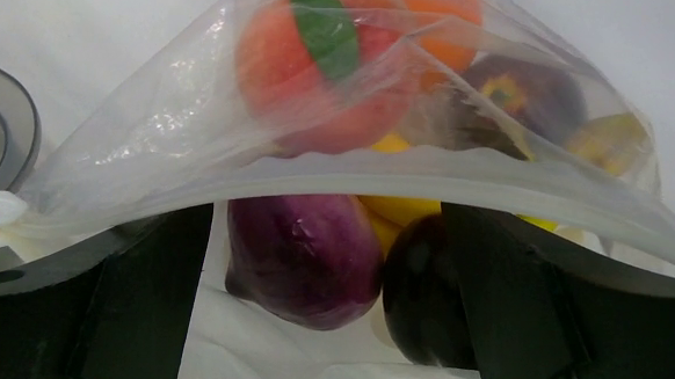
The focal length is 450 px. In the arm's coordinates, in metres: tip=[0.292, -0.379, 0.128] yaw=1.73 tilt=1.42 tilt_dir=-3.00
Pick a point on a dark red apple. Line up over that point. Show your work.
Dark red apple: pixel (306, 257)
Going straight down, the gripper lands at: (309, 285)
Error right in the picture ~ -0.007 m
Error up in the picture ~ -0.019 m (measured parallel to the ground, though from here the point appears above the landing spot)
Picture right, in the arm's axes = (cos(yaw), sin(yaw)) = (cos(1.73), sin(1.73)) = (-0.159, 0.987)
Picture up, in the arm's axes = (-sin(yaw), cos(yaw)) = (-0.987, -0.159)
Move = error right * picture right + error up * picture up = -0.007 * (-0.159, 0.987) + (-0.019) * (-0.987, -0.159) = (0.020, -0.004) m
Goal = tip + move = (0.292, -0.379) + (0.020, -0.004) = (0.312, -0.383) m
Distance to move = sqrt(0.020**2 + (-0.004)**2) = 0.02040 m
Lined up already (within 0.02 m)? 0.02040 >= 0.02, so no
